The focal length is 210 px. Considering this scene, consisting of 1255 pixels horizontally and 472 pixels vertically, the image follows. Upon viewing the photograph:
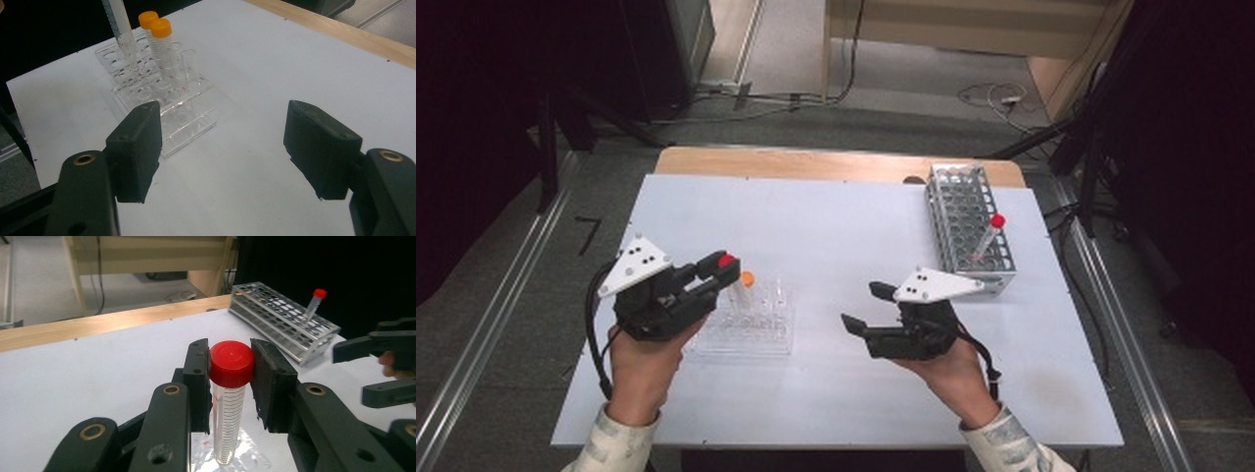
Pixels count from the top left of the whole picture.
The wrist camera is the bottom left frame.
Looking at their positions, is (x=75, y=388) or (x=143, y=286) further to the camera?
(x=143, y=286)

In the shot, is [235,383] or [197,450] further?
[197,450]

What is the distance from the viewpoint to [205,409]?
80 mm

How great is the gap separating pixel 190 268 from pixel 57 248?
1.998m

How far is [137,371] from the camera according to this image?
360 millimetres

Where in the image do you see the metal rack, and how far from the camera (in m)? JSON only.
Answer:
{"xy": [285, 321], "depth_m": 0.480}

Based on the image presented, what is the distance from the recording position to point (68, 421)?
0.902 ft

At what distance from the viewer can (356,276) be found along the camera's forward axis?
0.929m

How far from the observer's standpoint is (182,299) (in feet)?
6.840

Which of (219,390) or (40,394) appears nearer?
(219,390)

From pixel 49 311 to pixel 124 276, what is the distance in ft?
2.906

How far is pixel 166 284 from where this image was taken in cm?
227.0

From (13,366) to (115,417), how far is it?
189 millimetres

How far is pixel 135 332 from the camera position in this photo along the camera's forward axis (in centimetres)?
44.2

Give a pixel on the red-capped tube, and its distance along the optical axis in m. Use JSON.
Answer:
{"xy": [231, 384], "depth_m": 0.096}

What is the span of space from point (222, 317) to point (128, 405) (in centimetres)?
33.4

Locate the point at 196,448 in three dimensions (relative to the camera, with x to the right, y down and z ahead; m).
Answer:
(-0.011, 0.091, 0.207)

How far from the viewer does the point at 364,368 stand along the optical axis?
18.93 inches

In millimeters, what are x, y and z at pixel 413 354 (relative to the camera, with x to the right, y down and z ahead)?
(224, 0, 230)
